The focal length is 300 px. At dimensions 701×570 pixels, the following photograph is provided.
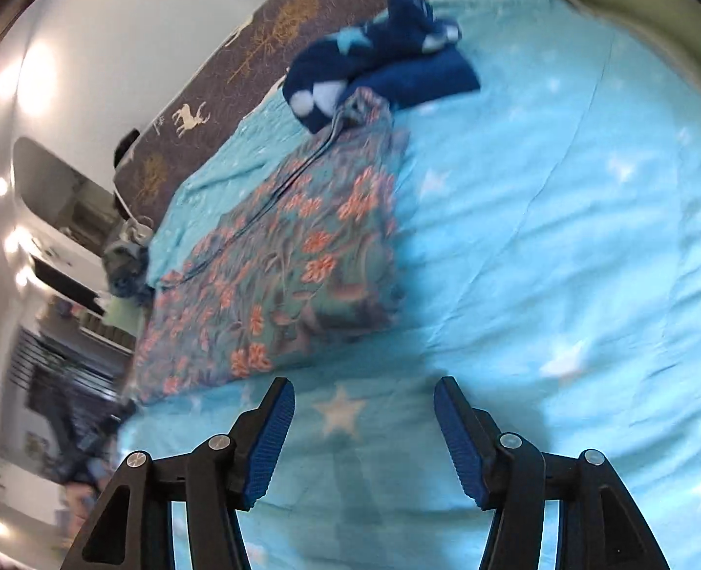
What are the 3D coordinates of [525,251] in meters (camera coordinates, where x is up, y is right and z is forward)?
(0.017, 0.083, 0.126)

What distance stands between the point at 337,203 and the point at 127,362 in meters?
4.533

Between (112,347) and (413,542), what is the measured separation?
15.153 ft

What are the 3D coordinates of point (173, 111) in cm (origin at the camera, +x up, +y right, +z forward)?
(78.1, -79.1, 100.8)

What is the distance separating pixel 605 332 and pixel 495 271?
0.194 ft

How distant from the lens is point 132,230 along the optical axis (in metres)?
1.137

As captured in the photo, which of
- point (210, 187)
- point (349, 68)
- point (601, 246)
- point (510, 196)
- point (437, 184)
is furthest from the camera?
point (210, 187)

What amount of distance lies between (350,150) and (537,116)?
0.512ft

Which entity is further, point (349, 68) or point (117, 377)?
point (117, 377)

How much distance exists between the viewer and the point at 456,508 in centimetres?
8.0

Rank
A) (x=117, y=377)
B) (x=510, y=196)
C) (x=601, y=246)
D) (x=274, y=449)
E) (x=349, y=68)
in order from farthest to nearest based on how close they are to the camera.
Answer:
(x=117, y=377), (x=349, y=68), (x=510, y=196), (x=601, y=246), (x=274, y=449)

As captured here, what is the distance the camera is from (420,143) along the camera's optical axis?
217mm

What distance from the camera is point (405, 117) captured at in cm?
25.2

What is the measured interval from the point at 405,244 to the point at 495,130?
0.124 metres

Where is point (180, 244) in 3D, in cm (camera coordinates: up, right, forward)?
(15.3, -60.4, 94.8)

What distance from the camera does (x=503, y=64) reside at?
24.7 cm

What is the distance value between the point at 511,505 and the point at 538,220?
134 millimetres

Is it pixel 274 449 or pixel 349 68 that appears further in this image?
pixel 349 68

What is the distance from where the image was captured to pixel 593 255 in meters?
0.107

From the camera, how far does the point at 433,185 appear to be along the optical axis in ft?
0.594

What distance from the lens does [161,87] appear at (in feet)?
3.177

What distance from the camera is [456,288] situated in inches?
5.28

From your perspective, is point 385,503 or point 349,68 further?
point 349,68
